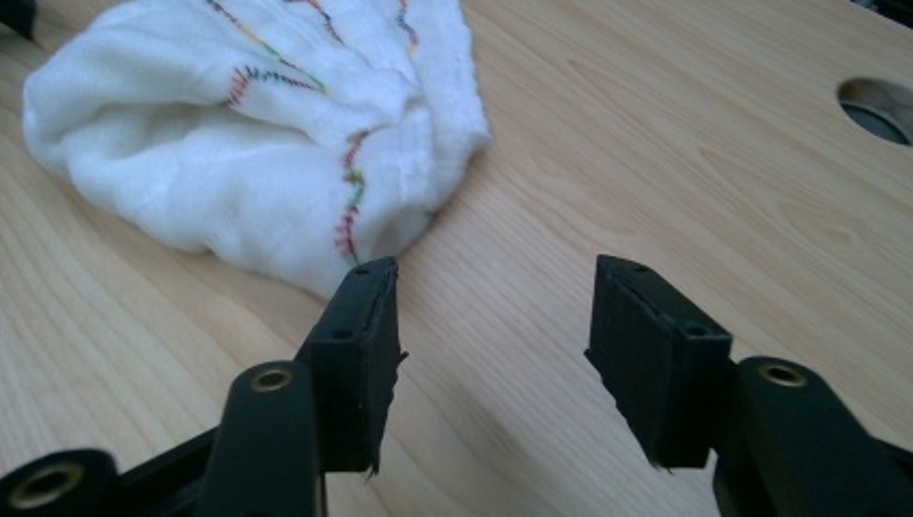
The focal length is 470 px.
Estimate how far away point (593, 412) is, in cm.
14.2
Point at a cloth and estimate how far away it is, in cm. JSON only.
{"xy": [216, 162], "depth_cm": 15.1}
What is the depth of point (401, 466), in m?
0.130
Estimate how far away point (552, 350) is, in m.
0.151
